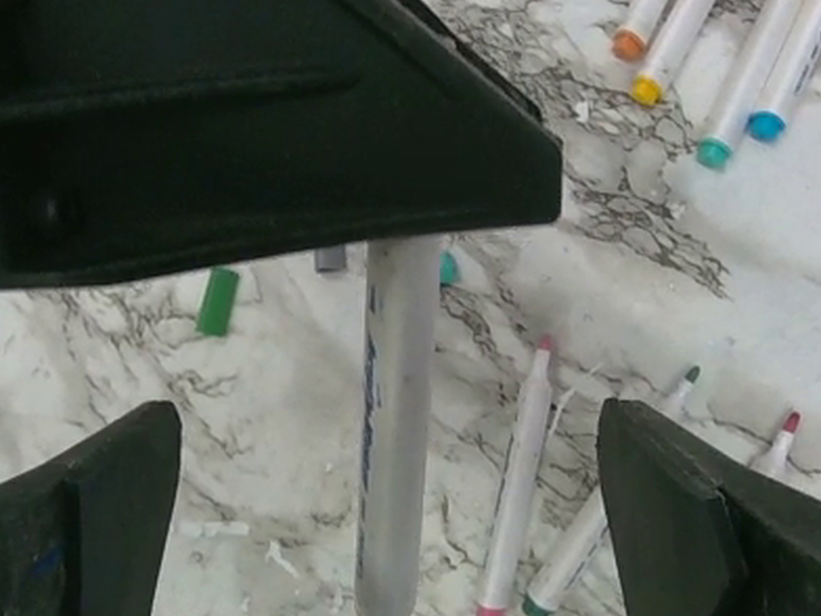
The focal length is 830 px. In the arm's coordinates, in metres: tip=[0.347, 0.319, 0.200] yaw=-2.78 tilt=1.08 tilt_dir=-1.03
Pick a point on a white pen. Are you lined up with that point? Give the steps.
White pen: at (537, 392)
Spot straight below the gripper: (409, 417)
Error right in the picture ≈ -0.003 m
Error up in the picture ≈ 0.016 m
Picture right, in the arm's axes = (cos(yaw), sin(yaw)) = (cos(-2.78), sin(-2.78)) = (-0.935, -0.354)
Picture up, in the arm's axes = (-sin(yaw), cos(yaw)) = (0.354, -0.935)
Move = error right × picture right + error up × picture up = -0.003 × (-0.935, -0.354) + 0.016 × (0.354, -0.935) = (0.008, -0.014) m
Goal = tip + move = (0.347, 0.319) + (0.008, -0.014) = (0.355, 0.305) m
Length of the move = √(0.008² + (-0.014)²) = 0.016 m
Lined up (within 0.02 m)? 0.016 < 0.02, so yes
